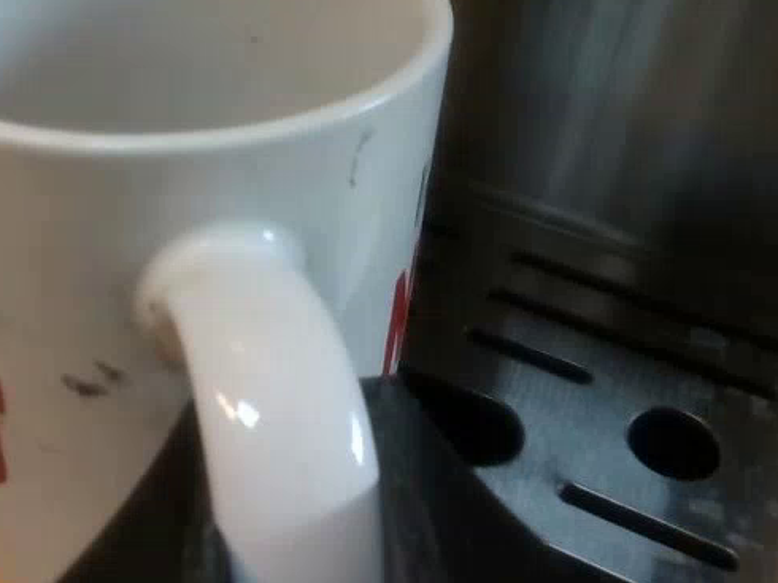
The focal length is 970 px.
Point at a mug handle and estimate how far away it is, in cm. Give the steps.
Location: (286, 405)
Endpoints: (203, 456), (364, 403)
Size in pixels = √((364 − 203)² + (456 − 403)²) = 169 px
Actual size ≈ 1.6 cm
Distance from the camera = focal length × actual size / size in pixels = 970 × 1.6 / 169 = 9.2 cm
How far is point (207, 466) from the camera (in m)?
0.090
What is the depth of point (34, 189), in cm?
11.6
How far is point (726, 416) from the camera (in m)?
0.214
